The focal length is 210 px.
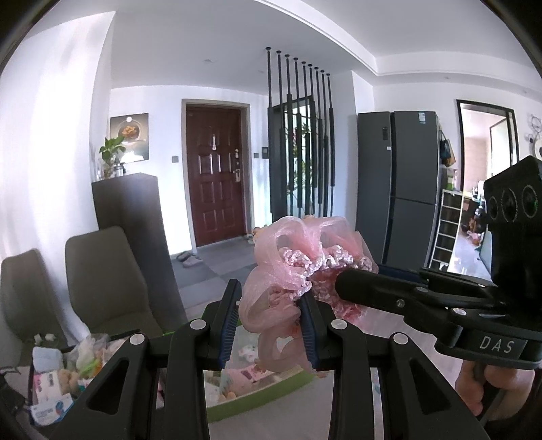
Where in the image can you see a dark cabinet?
(132, 223)

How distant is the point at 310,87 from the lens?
1.932 m

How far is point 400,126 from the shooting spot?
4.994ft

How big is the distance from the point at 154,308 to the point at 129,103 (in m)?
2.252

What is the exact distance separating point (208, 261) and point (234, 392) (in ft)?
7.594

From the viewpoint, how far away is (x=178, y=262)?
8.037 feet

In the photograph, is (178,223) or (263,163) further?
(263,163)

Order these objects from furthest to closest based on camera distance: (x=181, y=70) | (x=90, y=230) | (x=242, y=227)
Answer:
(x=242, y=227), (x=181, y=70), (x=90, y=230)

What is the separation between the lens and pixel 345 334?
0.070m

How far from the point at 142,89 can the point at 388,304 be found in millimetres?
2859

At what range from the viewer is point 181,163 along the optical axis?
234.6 centimetres

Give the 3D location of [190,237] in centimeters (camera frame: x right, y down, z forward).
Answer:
(-107.1, 10.9, 267.5)

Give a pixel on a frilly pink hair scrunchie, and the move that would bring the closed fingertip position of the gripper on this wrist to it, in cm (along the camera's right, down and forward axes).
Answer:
(298,267), offset (1.5, -1.5, -2.5)

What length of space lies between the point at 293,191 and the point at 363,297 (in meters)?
2.079

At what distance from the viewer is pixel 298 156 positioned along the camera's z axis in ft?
6.466

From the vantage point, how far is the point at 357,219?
2179 mm

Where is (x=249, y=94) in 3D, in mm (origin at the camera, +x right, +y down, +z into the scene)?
(-302, -2027, 2640)

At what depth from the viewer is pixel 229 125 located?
8.955 ft

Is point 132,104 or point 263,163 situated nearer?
point 132,104

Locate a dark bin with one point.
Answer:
[54, 382]
